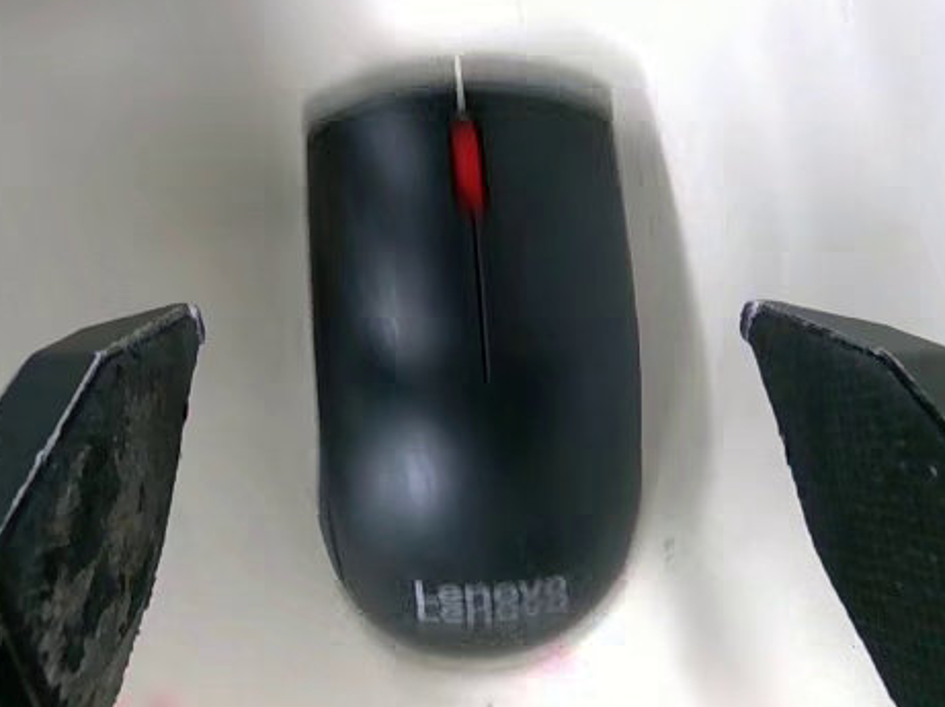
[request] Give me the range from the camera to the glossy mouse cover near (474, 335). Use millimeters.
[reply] 139 millimeters.
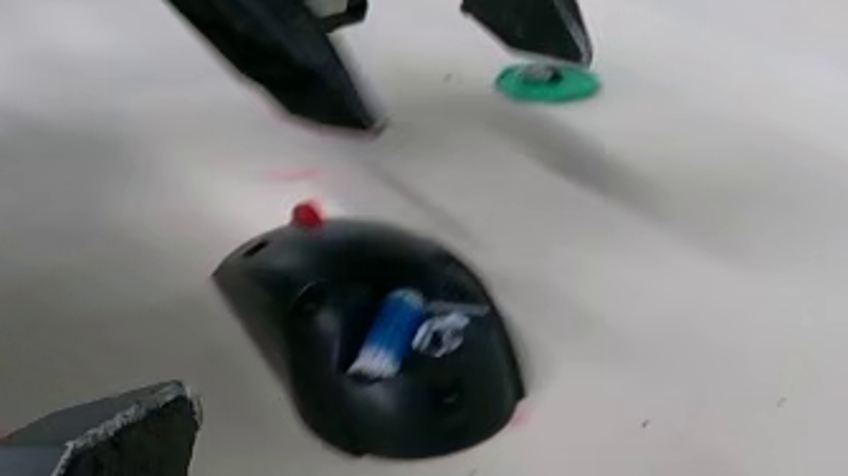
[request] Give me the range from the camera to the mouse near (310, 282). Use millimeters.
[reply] 266 millimeters.
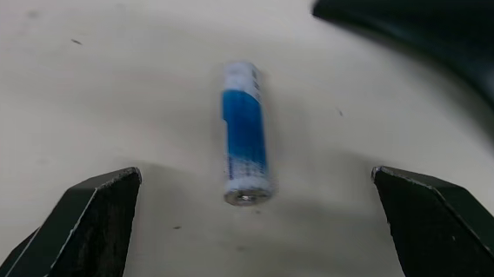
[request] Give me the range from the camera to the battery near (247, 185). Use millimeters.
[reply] 93 millimeters.
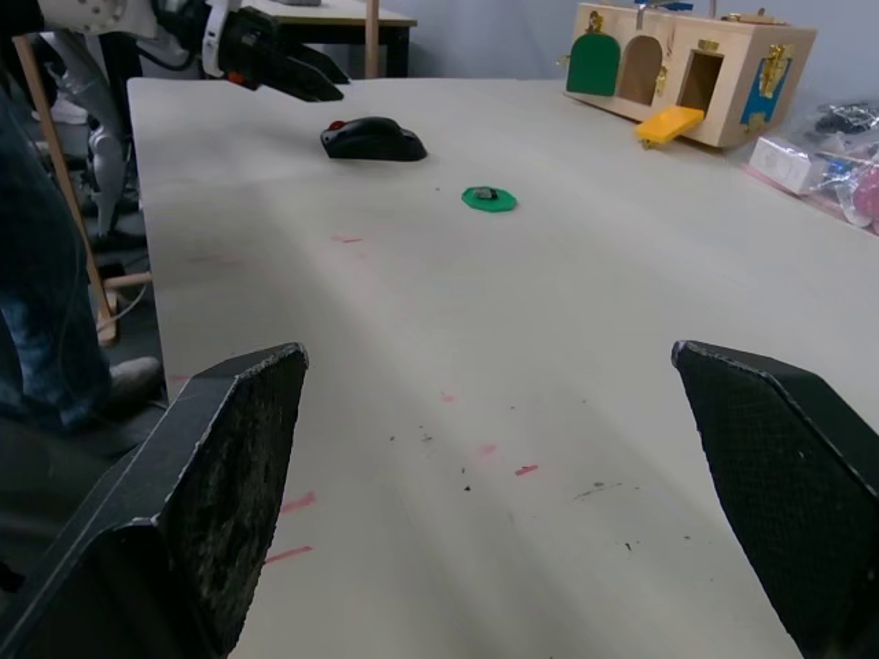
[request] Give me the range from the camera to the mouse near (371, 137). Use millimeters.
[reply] 520 millimeters.
